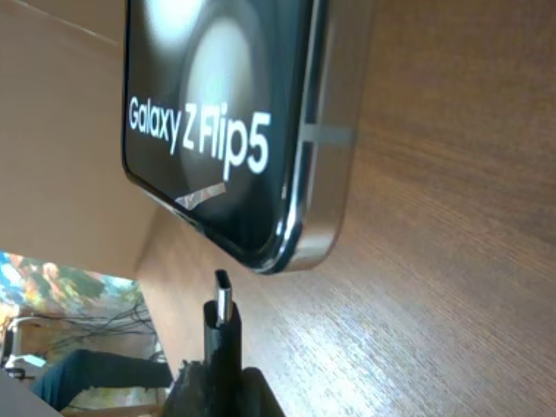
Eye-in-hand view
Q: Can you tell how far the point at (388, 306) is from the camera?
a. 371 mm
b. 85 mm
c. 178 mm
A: a
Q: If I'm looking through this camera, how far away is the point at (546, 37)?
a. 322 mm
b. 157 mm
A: a
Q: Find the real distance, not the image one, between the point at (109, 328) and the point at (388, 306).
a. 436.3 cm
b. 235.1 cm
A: b
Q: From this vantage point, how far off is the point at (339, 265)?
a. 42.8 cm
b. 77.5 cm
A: a
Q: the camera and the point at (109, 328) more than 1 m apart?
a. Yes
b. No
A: a
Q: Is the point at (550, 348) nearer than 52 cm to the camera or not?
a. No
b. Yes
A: b
